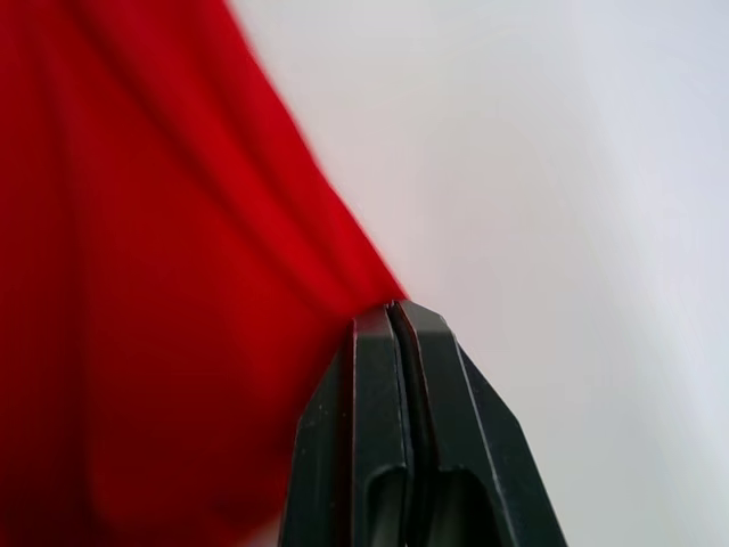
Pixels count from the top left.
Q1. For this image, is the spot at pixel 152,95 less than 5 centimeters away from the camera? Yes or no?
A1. No.

